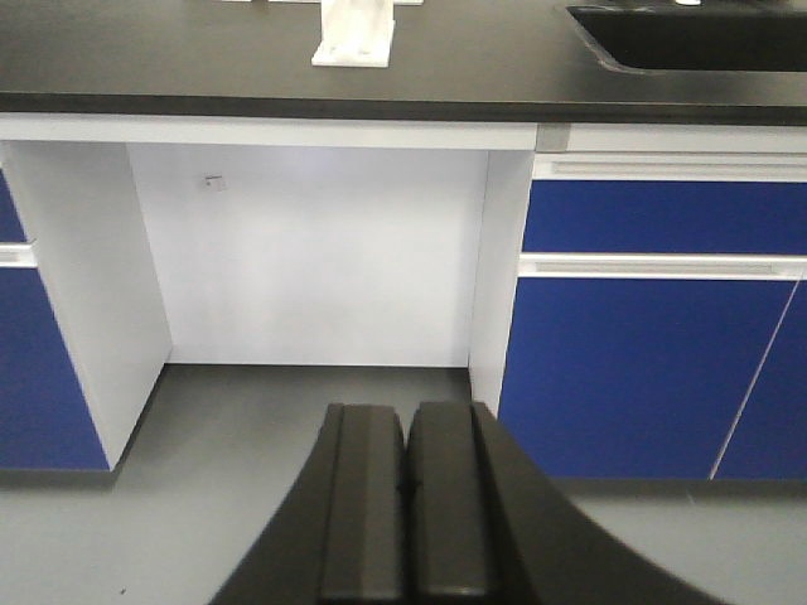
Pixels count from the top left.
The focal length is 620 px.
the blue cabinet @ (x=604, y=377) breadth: 38.1 cm
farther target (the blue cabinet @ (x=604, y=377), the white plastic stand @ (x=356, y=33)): The blue cabinet
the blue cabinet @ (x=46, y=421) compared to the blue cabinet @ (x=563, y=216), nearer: The blue cabinet @ (x=563, y=216)
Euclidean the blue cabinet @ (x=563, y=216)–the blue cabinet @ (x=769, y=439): 58.2 cm
